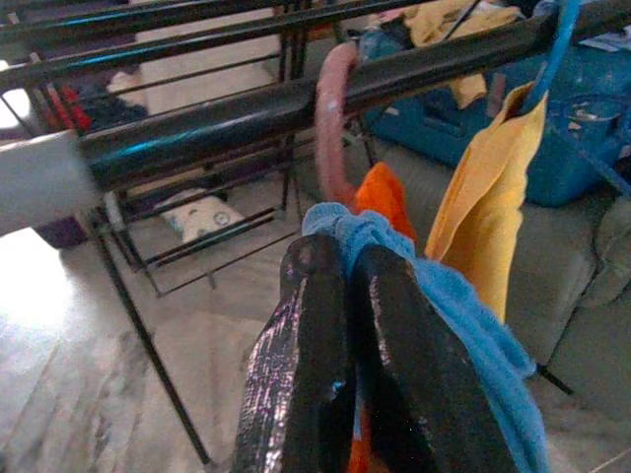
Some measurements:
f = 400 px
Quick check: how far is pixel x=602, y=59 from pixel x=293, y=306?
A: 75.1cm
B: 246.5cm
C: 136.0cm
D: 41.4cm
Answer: A
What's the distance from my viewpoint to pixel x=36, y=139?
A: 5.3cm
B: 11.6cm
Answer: B
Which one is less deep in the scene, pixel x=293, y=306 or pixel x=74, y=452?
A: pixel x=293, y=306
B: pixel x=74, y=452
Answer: A
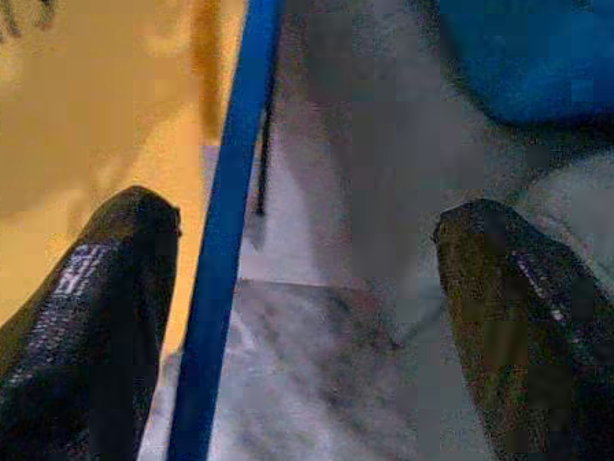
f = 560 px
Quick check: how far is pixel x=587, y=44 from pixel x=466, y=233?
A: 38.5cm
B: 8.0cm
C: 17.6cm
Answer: A
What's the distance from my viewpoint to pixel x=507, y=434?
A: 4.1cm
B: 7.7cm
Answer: B
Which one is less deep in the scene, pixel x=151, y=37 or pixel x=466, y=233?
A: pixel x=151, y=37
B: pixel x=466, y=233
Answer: B
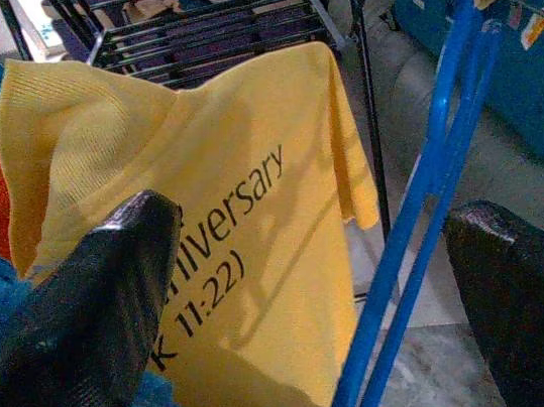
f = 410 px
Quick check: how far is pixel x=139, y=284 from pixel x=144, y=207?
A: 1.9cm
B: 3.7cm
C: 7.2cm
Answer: A
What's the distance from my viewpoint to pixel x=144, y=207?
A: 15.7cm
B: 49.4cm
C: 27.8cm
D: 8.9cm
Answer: D
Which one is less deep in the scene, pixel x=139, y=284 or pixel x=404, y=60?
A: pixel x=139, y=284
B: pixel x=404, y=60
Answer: A
